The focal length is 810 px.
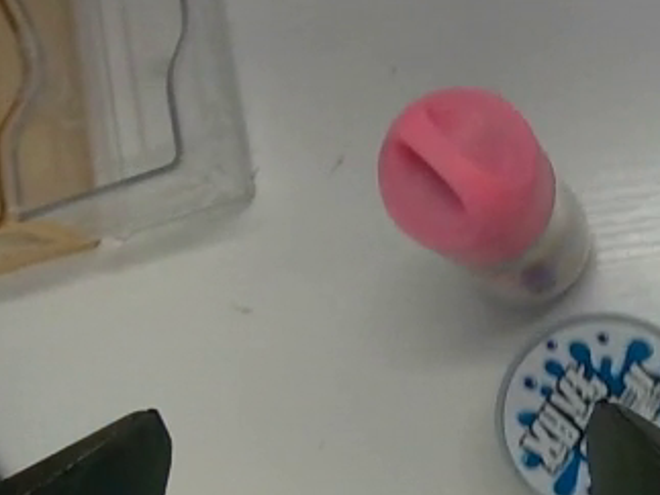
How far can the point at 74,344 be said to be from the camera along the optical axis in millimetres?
391

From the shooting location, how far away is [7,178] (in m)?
0.344

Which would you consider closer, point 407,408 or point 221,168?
point 407,408

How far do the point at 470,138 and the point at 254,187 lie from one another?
0.603 feet

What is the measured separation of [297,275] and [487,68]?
0.385ft

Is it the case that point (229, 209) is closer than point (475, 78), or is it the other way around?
point (475, 78)

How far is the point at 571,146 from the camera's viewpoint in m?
0.315

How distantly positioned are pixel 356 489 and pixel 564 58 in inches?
7.61

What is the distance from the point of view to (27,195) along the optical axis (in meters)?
0.349

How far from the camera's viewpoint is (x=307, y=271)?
350 millimetres

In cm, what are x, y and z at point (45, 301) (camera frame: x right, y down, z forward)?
(-13.6, 2.7, 40.2)

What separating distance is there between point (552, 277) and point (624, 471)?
0.157m

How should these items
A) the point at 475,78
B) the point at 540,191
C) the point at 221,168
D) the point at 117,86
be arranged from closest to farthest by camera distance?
the point at 540,191, the point at 475,78, the point at 221,168, the point at 117,86

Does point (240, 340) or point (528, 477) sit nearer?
point (528, 477)

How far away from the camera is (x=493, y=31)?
337mm

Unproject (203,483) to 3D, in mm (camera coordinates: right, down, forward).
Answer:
(-55, 103, 351)

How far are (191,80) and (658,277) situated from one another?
22.8 cm

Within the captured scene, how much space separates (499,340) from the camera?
312mm

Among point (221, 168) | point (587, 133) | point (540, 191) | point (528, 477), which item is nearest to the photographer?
point (540, 191)

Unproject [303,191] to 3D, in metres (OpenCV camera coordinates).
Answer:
(-0.011, -0.024, 0.358)

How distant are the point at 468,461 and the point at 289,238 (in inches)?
4.84

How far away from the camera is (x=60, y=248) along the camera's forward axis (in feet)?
1.266

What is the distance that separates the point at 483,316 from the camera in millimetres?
317
